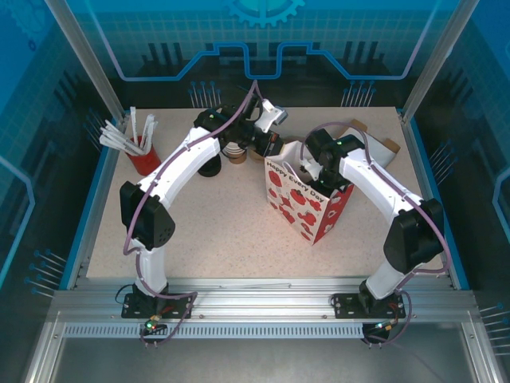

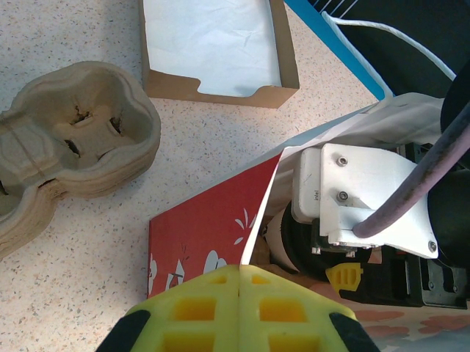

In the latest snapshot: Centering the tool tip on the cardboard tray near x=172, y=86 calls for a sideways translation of 83 millimetres to the left.
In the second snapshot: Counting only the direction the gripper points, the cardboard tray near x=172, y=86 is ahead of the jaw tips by 292 millimetres.
